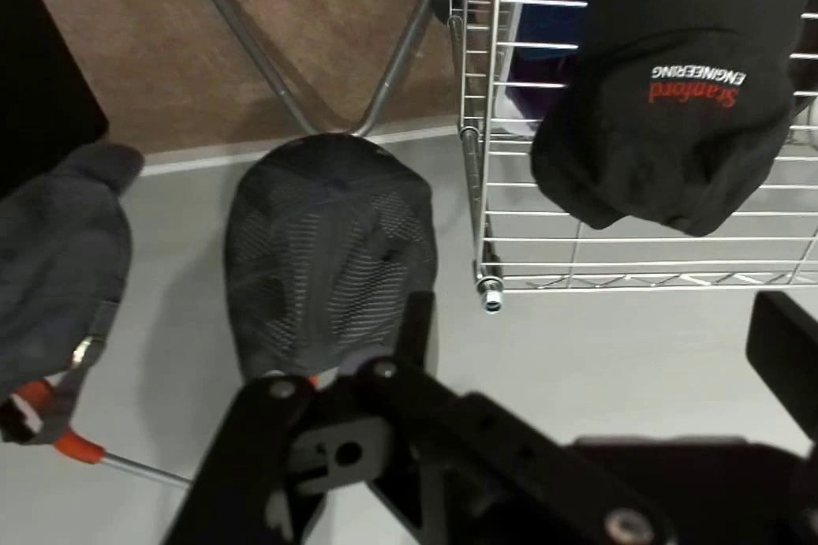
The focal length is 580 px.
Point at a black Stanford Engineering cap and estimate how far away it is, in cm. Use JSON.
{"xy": [675, 135], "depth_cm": 42.1}
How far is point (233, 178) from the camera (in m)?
1.397
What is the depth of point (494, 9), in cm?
39.1
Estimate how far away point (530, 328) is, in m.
0.951
